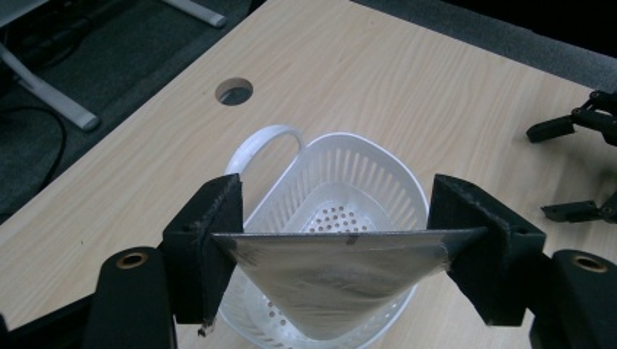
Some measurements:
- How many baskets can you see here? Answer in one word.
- One
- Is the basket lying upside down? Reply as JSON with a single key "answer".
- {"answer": "no"}
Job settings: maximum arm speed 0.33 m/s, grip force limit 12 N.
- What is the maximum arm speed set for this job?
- 0.33 m/s
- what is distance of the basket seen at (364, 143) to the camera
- ~9.7 inches.
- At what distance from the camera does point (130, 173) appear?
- ~13.9 inches.
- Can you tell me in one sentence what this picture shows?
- A black two-fingered gripper holds a shiny silvery item above a white plastic basket on a light wood-grained surface, with part of another black gripper or arm at the right.
